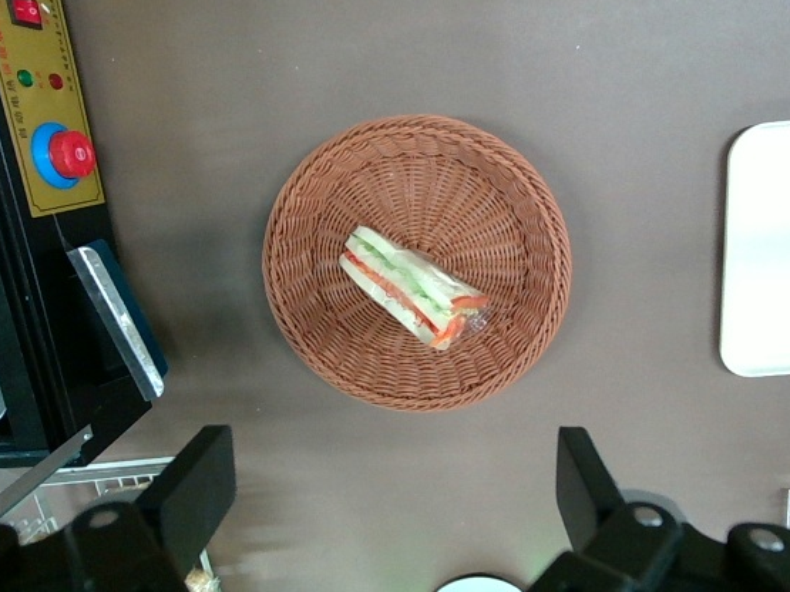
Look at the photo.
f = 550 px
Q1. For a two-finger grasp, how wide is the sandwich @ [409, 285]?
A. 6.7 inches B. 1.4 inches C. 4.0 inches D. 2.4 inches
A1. D. 2.4 inches

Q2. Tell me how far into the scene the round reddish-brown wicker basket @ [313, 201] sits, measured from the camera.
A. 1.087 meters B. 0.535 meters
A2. B. 0.535 meters

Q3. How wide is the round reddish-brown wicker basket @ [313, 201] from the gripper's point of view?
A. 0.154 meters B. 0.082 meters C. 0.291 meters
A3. C. 0.291 meters

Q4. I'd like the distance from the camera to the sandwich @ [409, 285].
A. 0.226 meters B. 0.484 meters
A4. B. 0.484 meters

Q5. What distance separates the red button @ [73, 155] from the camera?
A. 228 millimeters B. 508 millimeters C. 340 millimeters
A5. B. 508 millimeters

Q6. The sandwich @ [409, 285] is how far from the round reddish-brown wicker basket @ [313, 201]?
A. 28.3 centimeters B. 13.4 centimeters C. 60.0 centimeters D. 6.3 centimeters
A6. B. 13.4 centimeters

